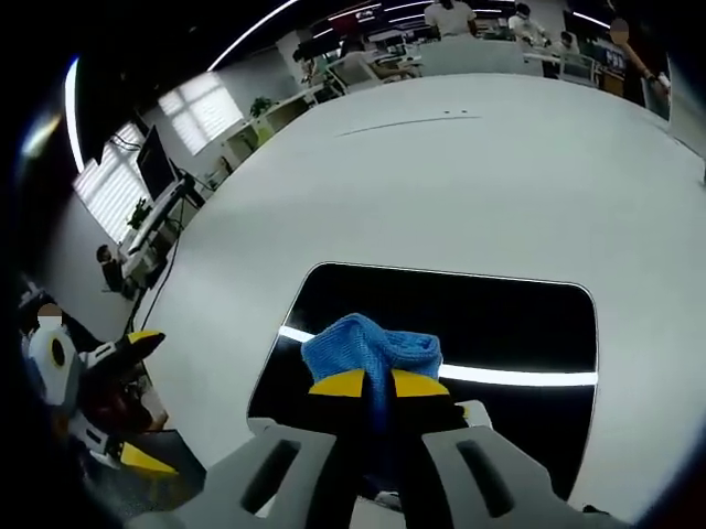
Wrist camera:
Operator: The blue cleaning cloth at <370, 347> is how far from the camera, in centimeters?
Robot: Approx. 11.2 cm.
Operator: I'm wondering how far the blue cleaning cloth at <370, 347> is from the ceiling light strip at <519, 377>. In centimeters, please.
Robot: Approx. 8.9 cm.
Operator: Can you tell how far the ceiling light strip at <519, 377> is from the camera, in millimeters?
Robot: Approx. 101 mm.
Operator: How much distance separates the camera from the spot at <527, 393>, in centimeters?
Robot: Approx. 9.3 cm.
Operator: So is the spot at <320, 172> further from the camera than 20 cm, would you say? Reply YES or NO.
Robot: YES.
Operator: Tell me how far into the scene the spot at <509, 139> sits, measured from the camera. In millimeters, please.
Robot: Approx. 253 mm.
